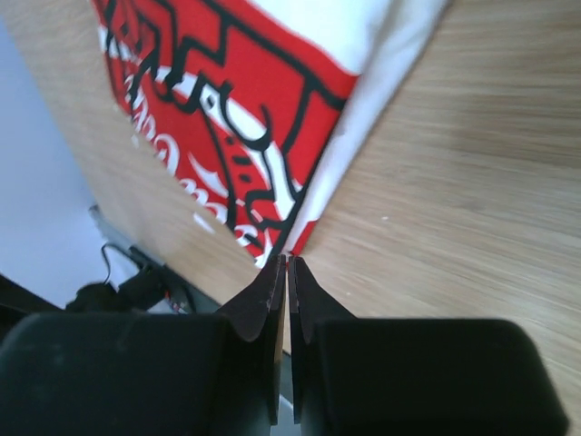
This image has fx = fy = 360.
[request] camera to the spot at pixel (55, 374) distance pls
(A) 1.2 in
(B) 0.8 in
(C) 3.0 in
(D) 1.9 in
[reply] (A) 1.2 in
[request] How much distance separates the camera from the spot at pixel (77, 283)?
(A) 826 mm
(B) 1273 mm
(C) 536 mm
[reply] (A) 826 mm
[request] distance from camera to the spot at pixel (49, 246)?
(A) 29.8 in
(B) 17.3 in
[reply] (A) 29.8 in
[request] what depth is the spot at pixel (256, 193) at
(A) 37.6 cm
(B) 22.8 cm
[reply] (B) 22.8 cm
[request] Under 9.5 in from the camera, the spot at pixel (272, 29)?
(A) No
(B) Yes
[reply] (B) Yes
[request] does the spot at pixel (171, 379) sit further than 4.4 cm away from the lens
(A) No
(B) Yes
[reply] (A) No
